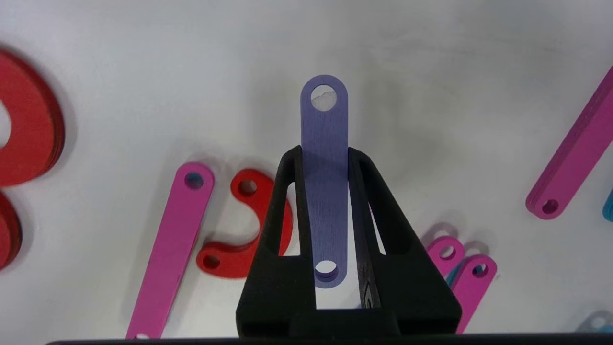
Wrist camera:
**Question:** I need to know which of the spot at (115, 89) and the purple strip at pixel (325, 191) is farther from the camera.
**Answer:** Looks like the spot at (115, 89).

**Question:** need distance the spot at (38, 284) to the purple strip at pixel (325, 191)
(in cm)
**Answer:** roughly 19.1 cm

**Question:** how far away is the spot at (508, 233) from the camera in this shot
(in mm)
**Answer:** It's roughly 186 mm from the lens.

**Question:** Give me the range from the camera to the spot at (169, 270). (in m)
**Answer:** Around 0.174 m.

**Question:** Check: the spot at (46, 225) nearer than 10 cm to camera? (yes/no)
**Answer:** no

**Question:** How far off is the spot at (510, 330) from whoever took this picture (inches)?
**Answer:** Roughly 8.2 in.

